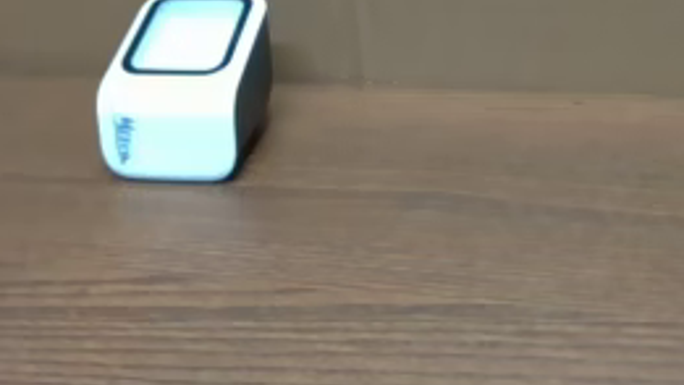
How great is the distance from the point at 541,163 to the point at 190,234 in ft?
0.714

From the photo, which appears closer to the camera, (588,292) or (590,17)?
(588,292)

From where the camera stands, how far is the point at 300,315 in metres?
0.417

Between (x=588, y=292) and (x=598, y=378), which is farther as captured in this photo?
(x=588, y=292)

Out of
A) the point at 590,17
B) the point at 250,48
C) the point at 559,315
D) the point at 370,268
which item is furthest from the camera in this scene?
the point at 590,17

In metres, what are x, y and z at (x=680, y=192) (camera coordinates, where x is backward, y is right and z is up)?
(-0.487, 0.198, 0.000)

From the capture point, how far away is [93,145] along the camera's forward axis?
0.599m

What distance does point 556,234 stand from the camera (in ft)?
1.508

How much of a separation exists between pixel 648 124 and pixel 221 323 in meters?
0.322

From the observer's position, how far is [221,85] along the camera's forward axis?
518 millimetres

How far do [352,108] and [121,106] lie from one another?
17.2 centimetres

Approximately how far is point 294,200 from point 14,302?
16.1 centimetres

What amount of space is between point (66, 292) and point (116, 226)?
0.200 feet

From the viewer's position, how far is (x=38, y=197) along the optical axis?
541 millimetres

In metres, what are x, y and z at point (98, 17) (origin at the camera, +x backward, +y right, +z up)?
(-0.698, -0.198, 0.144)

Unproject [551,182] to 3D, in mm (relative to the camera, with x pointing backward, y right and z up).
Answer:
(-508, 127, 7)

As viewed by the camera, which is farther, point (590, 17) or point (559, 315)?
point (590, 17)

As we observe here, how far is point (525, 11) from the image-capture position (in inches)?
23.59

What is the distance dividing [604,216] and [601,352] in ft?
0.379

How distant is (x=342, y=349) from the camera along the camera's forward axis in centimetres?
39.4

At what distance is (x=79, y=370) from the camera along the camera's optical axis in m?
0.397

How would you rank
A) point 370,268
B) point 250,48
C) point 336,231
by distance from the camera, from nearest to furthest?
point 370,268, point 336,231, point 250,48

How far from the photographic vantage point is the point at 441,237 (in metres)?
0.466
